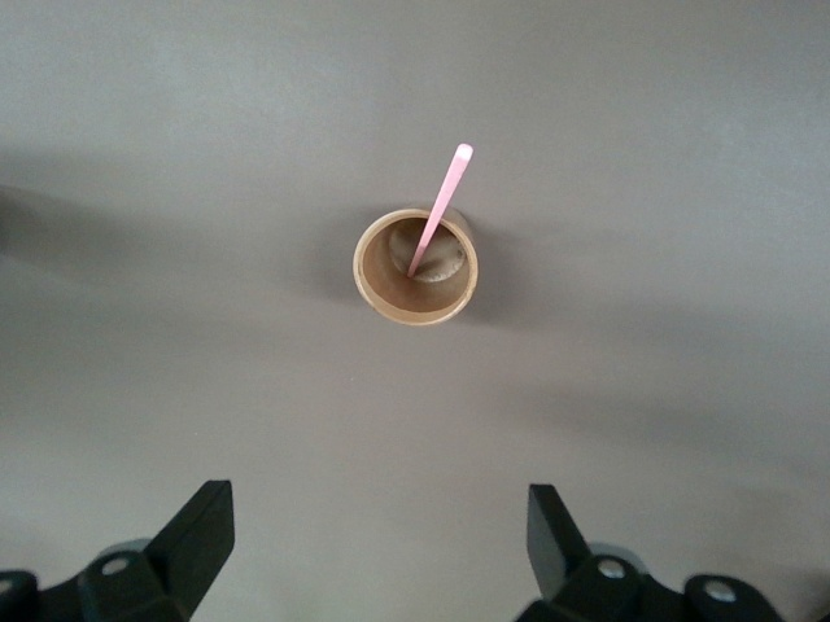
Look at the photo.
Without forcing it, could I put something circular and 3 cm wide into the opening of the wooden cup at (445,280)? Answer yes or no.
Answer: Yes.
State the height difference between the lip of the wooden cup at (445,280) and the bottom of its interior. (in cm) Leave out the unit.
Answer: 12
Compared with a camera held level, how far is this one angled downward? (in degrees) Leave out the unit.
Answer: 74
